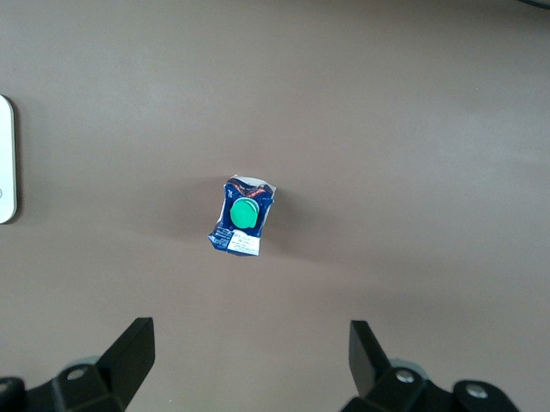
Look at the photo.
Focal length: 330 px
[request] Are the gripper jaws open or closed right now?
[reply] The jaws are open, with a wide gap between them.
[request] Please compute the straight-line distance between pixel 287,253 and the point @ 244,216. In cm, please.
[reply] 22.8
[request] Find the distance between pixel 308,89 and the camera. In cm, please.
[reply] 54.3
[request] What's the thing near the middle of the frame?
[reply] It's a small drink-style carton with a round cap.
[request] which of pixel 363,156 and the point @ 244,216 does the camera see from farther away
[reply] pixel 363,156
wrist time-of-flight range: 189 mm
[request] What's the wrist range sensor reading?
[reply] The wrist time-of-flight sensor reads 189 mm.
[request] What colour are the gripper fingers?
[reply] Black
